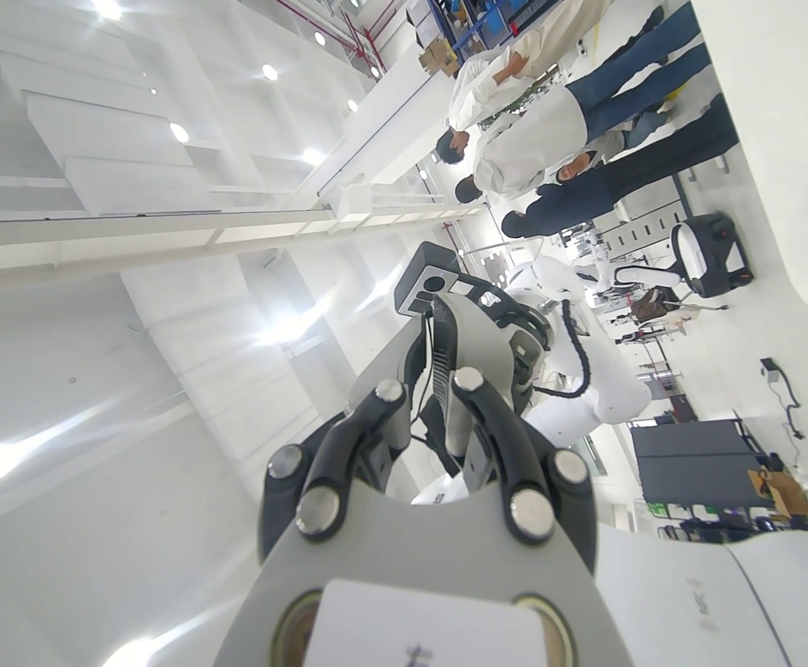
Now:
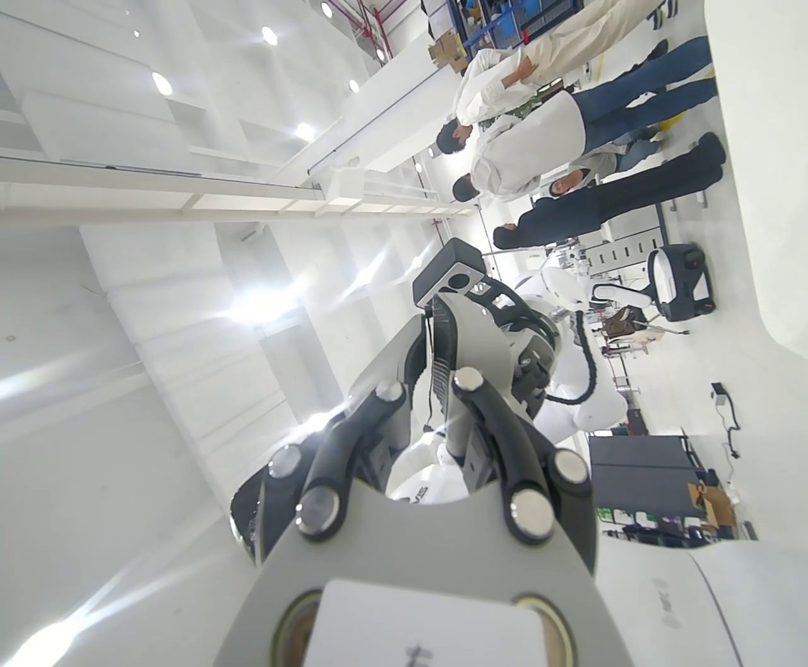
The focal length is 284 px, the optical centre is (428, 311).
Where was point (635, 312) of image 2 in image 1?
[665, 292]
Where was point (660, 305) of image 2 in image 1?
[691, 281]
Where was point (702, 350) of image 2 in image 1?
[746, 325]
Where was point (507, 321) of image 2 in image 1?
[496, 317]
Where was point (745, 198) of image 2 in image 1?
[755, 159]
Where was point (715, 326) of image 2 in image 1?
[755, 297]
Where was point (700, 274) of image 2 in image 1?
[731, 244]
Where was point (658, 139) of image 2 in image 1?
[666, 109]
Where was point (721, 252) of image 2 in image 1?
[750, 218]
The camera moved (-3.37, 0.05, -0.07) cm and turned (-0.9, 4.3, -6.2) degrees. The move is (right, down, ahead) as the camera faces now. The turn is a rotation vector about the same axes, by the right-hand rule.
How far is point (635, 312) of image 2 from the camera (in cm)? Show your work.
Match in image 1: (665, 292)
Lens distortion: small
With the camera's turn undone = (665, 292) rotated by (0.9, -4.3, 6.2) degrees = (632, 312)
Disparity in x = 632 - 635 = -3 px, too small to triangulate
Estimated depth ≈ 374.8 cm
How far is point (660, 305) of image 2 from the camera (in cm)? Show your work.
Match in image 1: (691, 281)
Lens distortion: small
With the camera's turn undone = (691, 281) rotated by (0.9, -4.3, 6.2) degrees = (656, 304)
Disparity in x = 656 - 660 = -4 px, too small to triangulate
Estimated depth ≈ 272.6 cm
